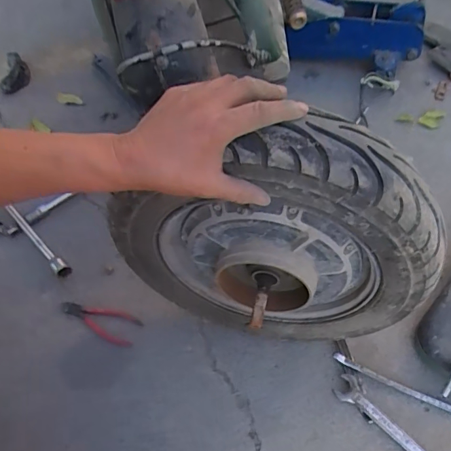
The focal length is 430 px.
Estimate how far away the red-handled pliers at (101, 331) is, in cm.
73.2
